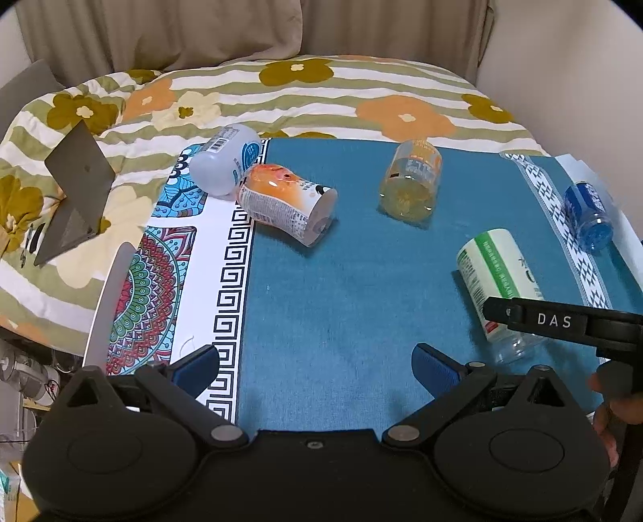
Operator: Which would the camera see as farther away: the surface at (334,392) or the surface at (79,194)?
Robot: It would be the surface at (79,194).
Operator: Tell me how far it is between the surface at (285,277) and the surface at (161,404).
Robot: ~209 mm
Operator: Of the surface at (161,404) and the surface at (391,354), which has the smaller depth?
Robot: The surface at (161,404) is nearer.
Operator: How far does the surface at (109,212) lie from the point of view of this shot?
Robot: I'd estimate 571 mm.
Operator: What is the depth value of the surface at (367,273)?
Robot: Somewhere near 279 mm.
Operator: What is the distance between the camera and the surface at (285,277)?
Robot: It's 276 mm away.
